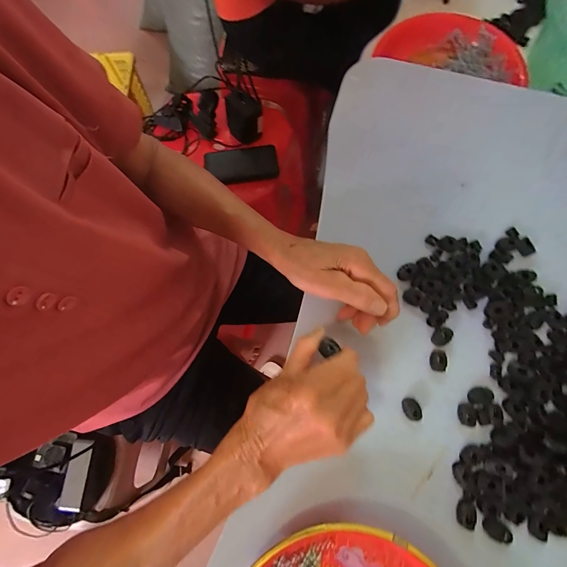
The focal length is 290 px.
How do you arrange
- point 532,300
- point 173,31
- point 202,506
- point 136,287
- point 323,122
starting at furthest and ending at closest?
point 173,31
point 323,122
point 532,300
point 136,287
point 202,506

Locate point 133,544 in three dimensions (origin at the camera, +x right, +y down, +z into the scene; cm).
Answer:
(-11.3, 19.6, 21.8)

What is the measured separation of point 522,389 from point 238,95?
0.67 metres

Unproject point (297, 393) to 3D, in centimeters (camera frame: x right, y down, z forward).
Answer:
(1.0, 8.1, 21.5)

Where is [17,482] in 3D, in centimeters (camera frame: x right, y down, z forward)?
(-55.0, 41.2, 60.0)

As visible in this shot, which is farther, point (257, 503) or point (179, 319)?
point (179, 319)

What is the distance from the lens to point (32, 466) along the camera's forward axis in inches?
24.16

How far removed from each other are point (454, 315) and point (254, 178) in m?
0.50

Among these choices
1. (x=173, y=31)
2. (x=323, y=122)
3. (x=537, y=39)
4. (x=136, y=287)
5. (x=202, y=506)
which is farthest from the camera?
(x=173, y=31)

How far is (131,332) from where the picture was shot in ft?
0.93

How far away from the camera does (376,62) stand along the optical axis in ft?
1.25

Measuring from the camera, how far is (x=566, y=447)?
10.35 inches

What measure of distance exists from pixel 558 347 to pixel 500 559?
202mm

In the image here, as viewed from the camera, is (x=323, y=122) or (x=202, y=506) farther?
(x=323, y=122)

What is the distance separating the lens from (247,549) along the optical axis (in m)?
0.26

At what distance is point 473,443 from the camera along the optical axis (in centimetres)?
28.0

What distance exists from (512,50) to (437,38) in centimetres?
11.2

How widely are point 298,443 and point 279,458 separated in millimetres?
25

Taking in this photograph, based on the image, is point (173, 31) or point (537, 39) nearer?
point (537, 39)

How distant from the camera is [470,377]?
0.973ft

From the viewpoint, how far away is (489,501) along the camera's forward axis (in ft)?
0.87

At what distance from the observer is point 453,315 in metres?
0.31

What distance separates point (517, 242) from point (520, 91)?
0.643 feet
